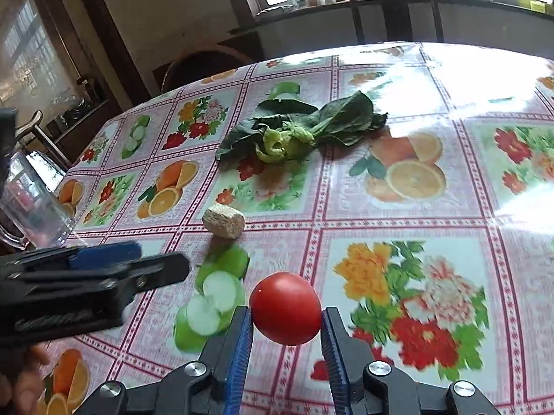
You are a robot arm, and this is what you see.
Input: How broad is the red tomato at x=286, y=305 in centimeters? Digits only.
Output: 3.3
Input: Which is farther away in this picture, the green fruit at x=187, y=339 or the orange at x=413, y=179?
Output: orange
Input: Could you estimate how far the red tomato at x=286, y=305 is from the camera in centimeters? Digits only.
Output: 11.4
